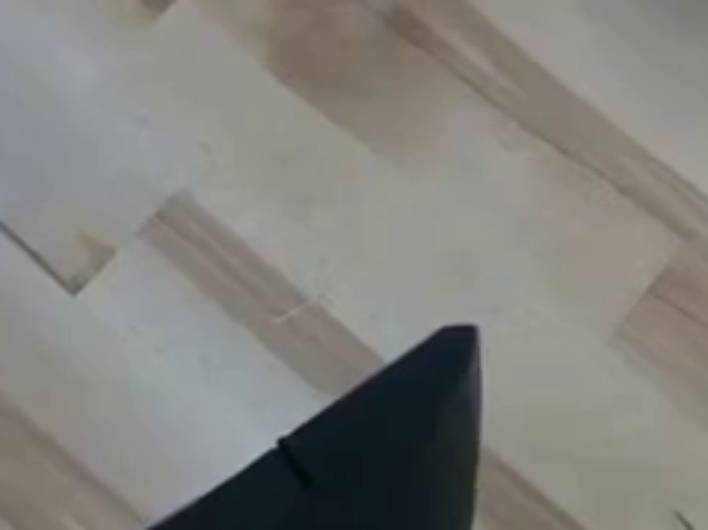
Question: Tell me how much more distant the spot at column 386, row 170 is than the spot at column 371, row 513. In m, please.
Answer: 0.228

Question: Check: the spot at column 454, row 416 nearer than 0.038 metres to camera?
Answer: No

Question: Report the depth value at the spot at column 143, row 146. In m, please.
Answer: 0.310

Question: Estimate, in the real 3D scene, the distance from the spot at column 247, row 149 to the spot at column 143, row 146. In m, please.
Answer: 0.031

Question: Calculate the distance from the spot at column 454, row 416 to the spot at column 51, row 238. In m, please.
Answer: 0.241

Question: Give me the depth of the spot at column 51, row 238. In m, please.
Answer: 0.309

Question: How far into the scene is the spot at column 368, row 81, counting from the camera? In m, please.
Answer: 0.303

